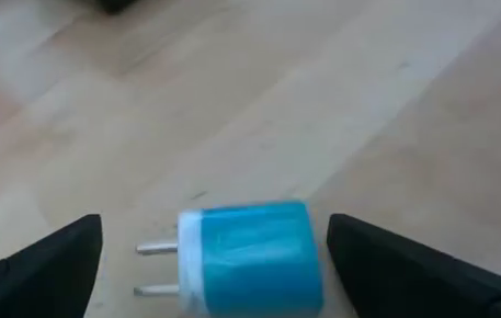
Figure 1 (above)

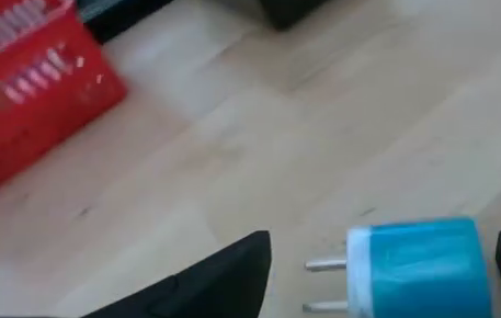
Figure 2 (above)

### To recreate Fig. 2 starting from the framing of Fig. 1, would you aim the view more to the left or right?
left

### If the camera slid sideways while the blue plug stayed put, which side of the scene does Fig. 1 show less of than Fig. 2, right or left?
left

